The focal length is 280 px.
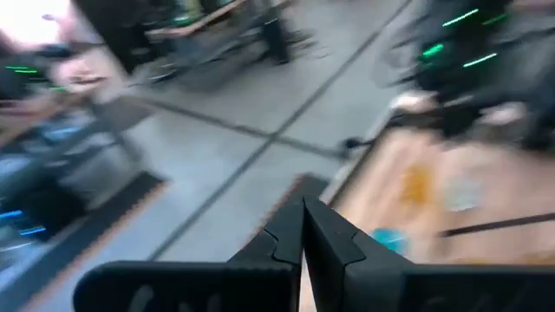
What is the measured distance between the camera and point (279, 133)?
103.64 inches

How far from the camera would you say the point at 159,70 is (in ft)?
14.37

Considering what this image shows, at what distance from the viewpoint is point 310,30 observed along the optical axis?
454.7 centimetres

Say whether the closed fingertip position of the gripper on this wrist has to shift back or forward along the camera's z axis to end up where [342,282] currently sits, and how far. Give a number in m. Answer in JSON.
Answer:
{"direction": "back", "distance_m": 0.049}

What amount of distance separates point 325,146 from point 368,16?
10.162ft

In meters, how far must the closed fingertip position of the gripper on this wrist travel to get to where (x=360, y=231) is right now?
0.04

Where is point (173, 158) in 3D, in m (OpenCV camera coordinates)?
(-1.055, -0.004, 2.805)

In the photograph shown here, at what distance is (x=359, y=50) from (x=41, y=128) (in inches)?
137.09

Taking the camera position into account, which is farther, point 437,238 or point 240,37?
point 240,37

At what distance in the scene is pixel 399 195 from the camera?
27.95 inches

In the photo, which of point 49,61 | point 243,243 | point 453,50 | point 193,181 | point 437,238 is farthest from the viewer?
point 49,61

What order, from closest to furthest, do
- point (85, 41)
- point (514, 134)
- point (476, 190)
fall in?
point (476, 190) < point (514, 134) < point (85, 41)

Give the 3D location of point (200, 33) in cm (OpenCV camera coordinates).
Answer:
(-94.5, -150.7, 336.3)

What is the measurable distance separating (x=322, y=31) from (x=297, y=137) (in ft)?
8.65

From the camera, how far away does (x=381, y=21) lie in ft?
13.23

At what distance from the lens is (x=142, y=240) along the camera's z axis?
6.816ft

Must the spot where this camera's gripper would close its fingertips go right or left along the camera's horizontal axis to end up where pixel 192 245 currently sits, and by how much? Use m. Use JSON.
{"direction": "left", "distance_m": 0.606}

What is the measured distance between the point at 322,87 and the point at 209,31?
1594 mm

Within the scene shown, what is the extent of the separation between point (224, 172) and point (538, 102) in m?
2.10

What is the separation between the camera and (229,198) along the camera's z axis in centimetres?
215.8

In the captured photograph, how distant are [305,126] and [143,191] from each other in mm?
1582

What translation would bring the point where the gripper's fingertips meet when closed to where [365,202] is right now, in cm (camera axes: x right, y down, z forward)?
(21.2, 9.4, 61.4)

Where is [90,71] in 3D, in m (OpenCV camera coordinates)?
(-1.956, -0.903, 2.882)

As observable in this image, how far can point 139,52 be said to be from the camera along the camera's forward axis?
12.265 feet

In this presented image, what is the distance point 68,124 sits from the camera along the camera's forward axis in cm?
270.3

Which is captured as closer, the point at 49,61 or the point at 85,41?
the point at 49,61

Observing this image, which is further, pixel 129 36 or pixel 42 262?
pixel 129 36
